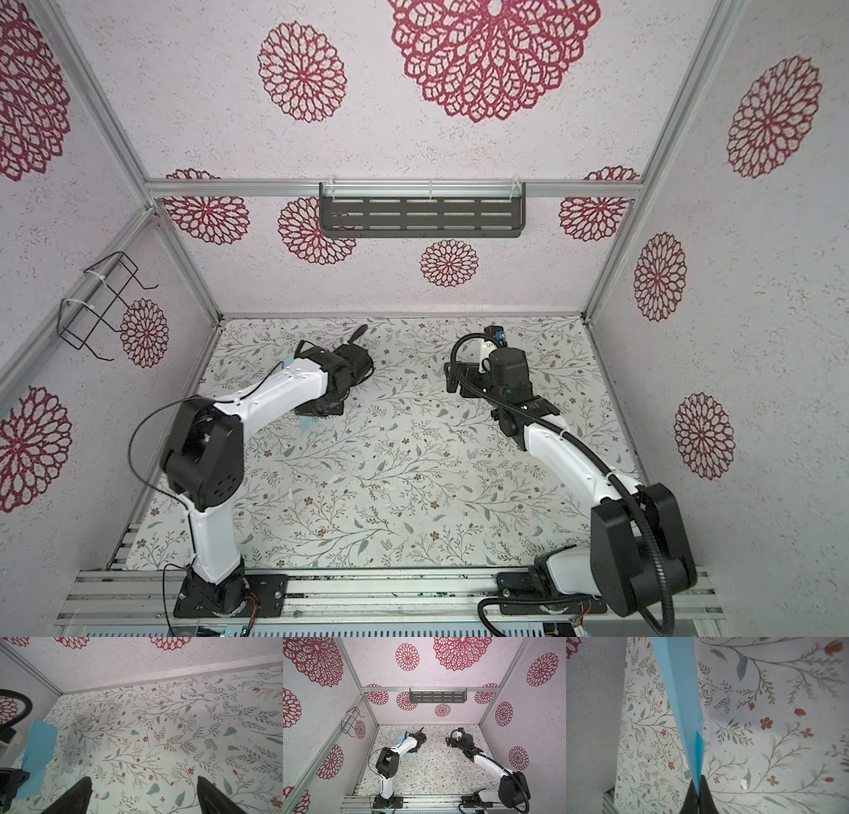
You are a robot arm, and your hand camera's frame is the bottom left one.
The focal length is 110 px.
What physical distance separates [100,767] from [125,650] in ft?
1.313

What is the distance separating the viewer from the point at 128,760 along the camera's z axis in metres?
0.323

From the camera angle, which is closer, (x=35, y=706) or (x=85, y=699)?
(x=85, y=699)

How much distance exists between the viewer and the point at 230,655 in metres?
0.342

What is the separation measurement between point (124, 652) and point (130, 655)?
26 millimetres

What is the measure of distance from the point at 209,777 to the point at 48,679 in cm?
88.8

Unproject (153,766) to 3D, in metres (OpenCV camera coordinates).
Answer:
(0.032, 0.100, 0.289)

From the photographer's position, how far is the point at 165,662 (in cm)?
41.3

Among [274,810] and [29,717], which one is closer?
[274,810]

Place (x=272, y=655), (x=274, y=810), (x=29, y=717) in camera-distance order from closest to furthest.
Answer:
1. (x=274, y=810)
2. (x=272, y=655)
3. (x=29, y=717)

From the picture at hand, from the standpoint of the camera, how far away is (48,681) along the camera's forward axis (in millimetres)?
659

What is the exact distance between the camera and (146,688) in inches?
17.29

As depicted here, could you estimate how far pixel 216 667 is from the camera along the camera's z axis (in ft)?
1.219

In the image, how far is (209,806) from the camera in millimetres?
81

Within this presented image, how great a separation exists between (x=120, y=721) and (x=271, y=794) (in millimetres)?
395

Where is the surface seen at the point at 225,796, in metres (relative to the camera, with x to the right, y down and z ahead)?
(0.054, 0.043, 0.071)

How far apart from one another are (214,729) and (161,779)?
17.7 centimetres

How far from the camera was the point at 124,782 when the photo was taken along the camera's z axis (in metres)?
0.297

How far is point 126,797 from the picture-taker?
0.279 m

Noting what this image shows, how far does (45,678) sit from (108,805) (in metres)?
0.743

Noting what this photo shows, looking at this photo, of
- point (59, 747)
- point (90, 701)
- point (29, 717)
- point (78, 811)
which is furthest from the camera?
point (29, 717)

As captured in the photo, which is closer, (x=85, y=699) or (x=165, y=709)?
(x=165, y=709)

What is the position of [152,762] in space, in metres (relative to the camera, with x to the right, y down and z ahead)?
(0.028, 0.091, 0.296)
